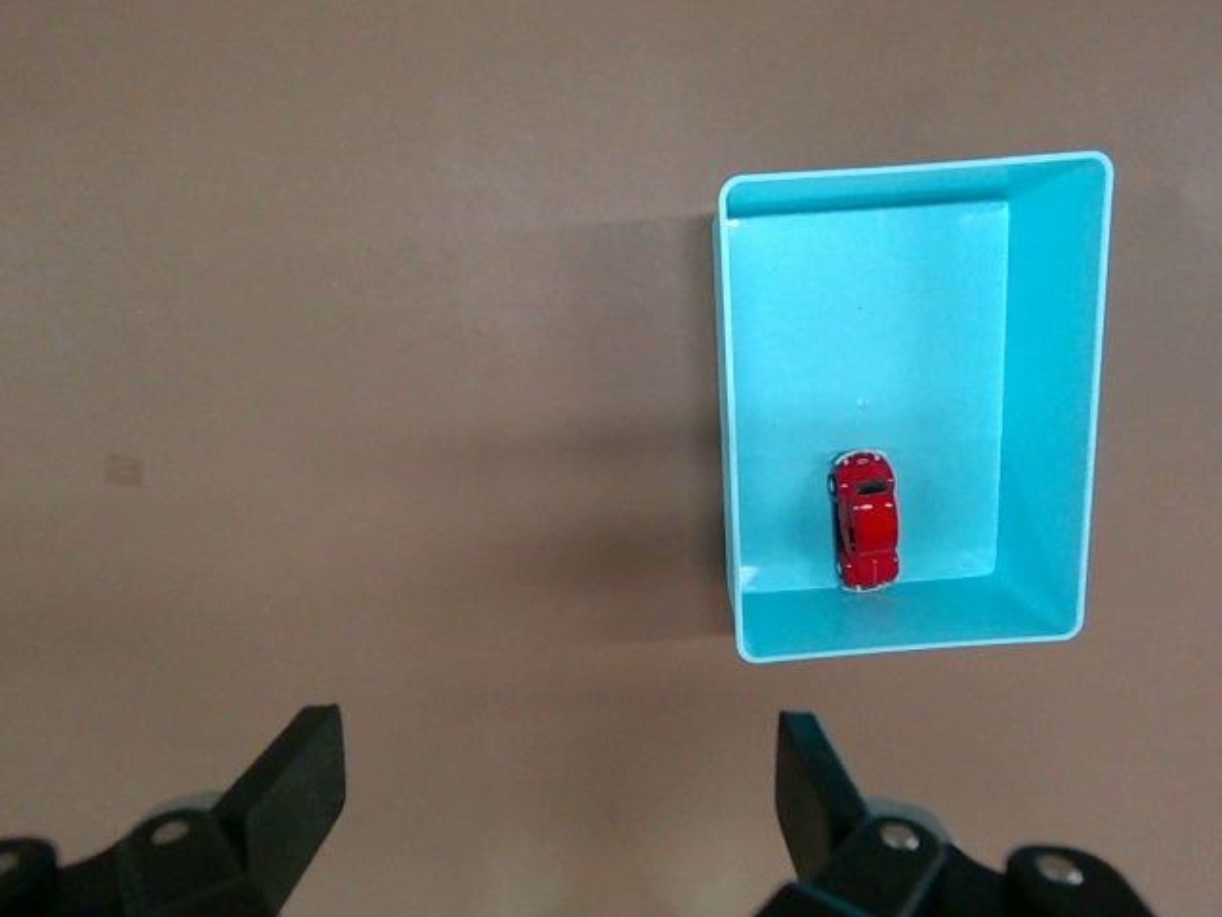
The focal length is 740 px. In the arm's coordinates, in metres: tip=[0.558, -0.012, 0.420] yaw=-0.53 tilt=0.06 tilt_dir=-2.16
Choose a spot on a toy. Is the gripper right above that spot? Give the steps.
Toy: pixel (863, 478)
Where the gripper would land: (598, 444)
Gap right in the image ≈ 0.201 m
Gap up in the image ≈ -0.024 m
Image right, in the arm's axes = (cos(yaw), sin(yaw)) = (cos(-0.53), sin(-0.53)) = (0.863, -0.506)
Image up, in the arm's axes = (-sin(yaw), cos(yaw)) = (0.506, 0.863)
Move = gap right × image right + gap up × image up = 0.201 × (0.863, -0.506) + (-0.024) × (0.506, 0.863) = (0.161, -0.122) m
Target = tip + move = (0.558, -0.012) + (0.161, -0.122) = (0.719, -0.134) m
Distance to move = √(0.161² + (-0.122)²) = 0.202 m
Lined up (within 0.02 m)? 0.202 ≥ 0.02, so no
